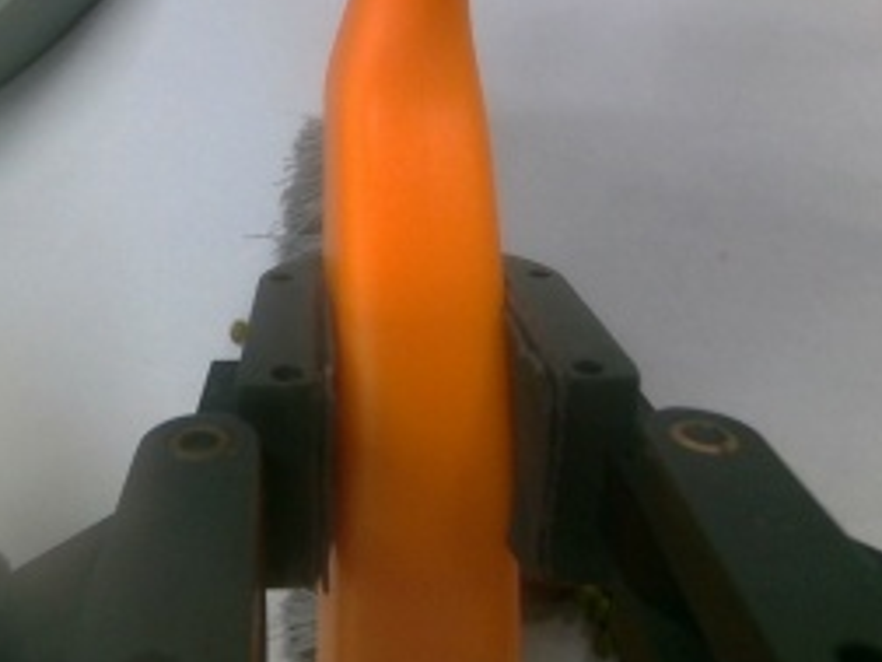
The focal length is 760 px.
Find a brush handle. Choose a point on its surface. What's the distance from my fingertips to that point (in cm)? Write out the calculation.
Where the fingertips would meet: pixel (394, 316), depth ≈ 11.2 cm
Brush handle: pixel (421, 607), depth ≈ 7.8 cm
Ahead = object depth - fingertip depth = 7.8 - 11.2 = -3.4 cm
Right of the fingertips ≈ 0.0 cm
Down from the fingertips ≈ 2.8 cm
Total distance = √(ahead² + right² + down²) = √((-3.4)² + 0.0² + 2.8²) = 4.4 cm
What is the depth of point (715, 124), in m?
0.154
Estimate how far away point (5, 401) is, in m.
0.209
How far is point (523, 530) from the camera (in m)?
0.081
